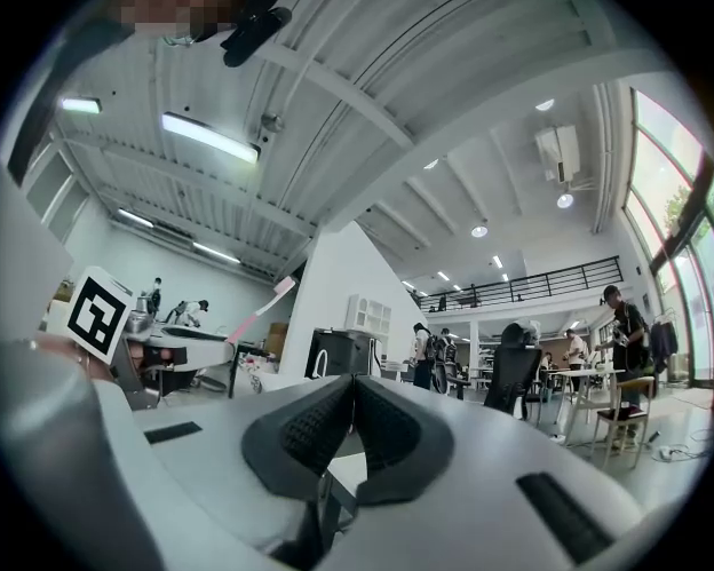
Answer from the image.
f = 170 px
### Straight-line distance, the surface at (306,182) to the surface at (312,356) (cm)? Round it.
Roughly 207 centimeters in a straight line.

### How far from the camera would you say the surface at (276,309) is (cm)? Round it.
About 421 centimeters.

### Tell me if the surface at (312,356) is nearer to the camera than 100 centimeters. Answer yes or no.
No

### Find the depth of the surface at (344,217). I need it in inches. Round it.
Estimated at 80 inches.

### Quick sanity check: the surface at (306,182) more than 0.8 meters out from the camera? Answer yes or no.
Yes

